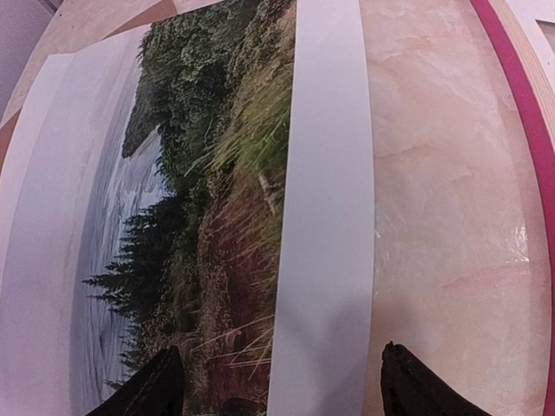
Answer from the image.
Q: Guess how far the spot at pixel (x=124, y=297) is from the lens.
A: 14.4 centimetres or so.
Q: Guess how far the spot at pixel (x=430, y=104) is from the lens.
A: 14.1 centimetres or so.
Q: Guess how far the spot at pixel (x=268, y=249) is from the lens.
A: 12.5 centimetres or so.
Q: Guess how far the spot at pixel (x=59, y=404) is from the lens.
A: 13.4 centimetres or so.
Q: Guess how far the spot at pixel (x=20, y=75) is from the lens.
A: 30.6 centimetres or so.
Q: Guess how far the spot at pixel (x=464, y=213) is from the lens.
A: 12.2 centimetres or so.
